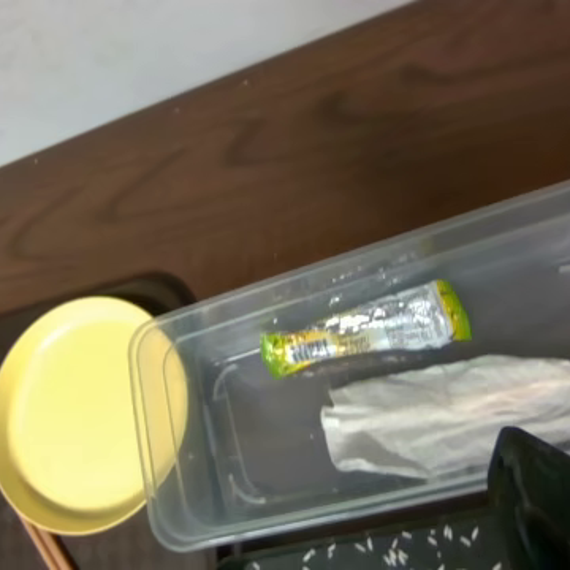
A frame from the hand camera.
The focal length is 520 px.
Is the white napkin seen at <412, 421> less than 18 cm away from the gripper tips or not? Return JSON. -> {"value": false}
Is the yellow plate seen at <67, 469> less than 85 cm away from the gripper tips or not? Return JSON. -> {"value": true}
